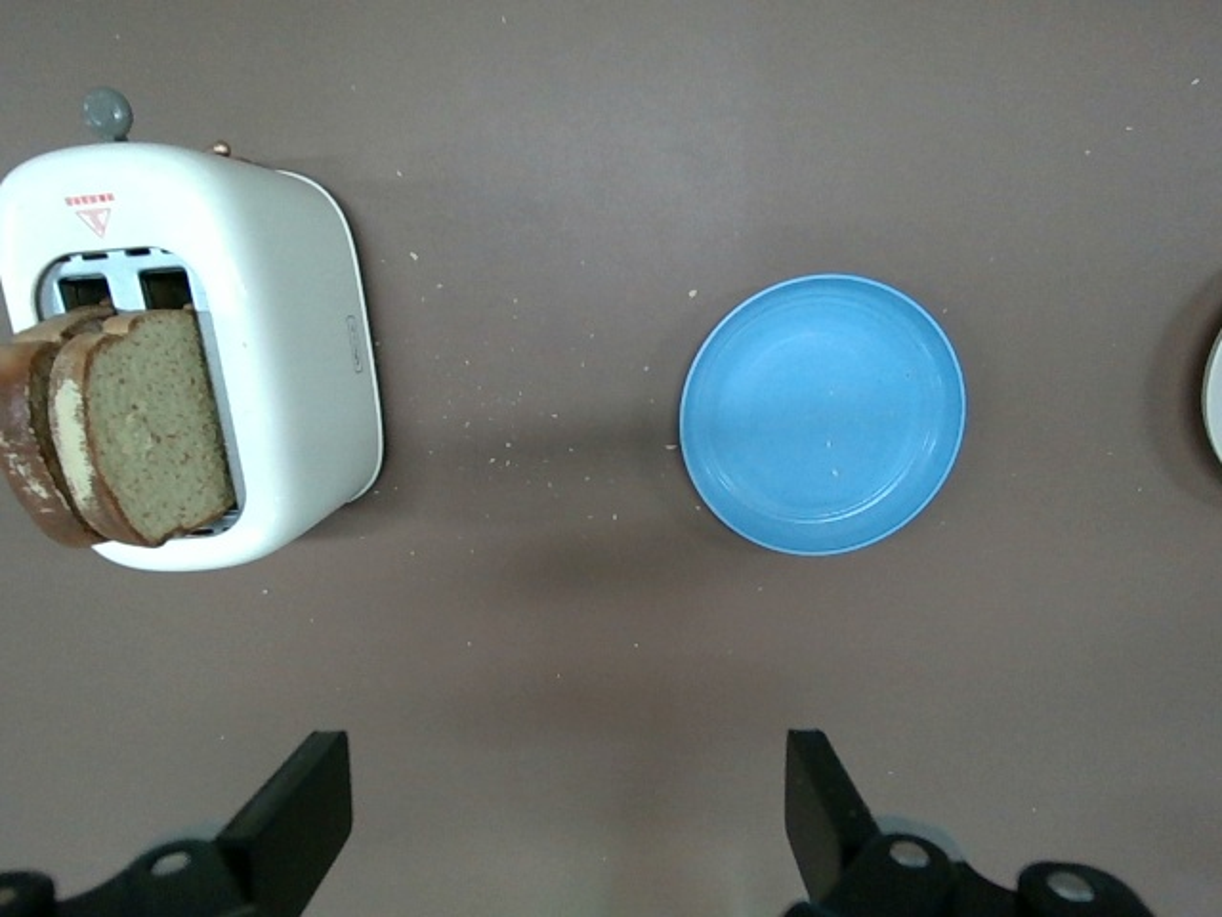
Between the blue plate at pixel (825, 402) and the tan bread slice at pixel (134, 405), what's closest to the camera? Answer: The tan bread slice
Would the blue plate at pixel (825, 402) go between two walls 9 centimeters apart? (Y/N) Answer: N
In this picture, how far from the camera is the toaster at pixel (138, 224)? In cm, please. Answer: 35.8 centimeters
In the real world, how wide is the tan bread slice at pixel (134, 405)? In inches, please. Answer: 3.1 inches
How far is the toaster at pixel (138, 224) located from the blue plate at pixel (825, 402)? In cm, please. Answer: 42.7 centimeters
